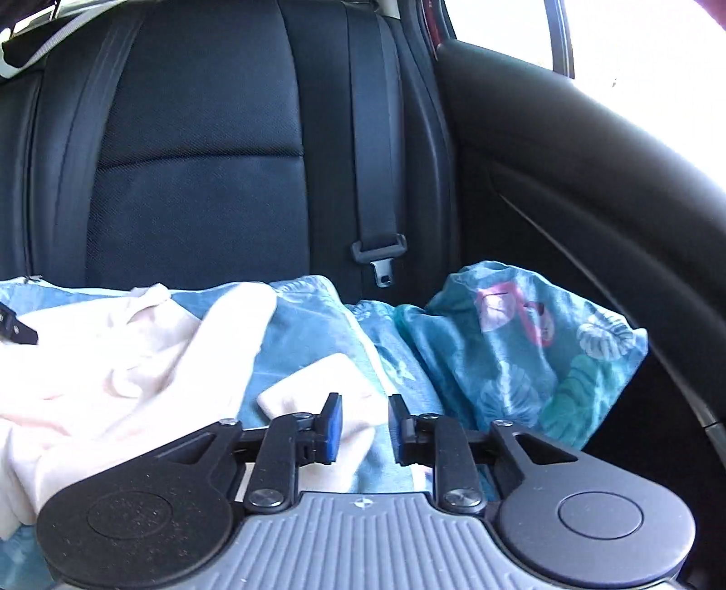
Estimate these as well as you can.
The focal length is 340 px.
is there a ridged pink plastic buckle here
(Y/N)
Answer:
N
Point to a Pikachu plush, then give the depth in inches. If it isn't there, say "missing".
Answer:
missing
How far is the spot at (273,194) from me, looking through this camera?
Answer:
Approximately 15.5 inches.
distance from camera to the spot at (218,179)?
Answer:
Estimated at 14.2 inches.
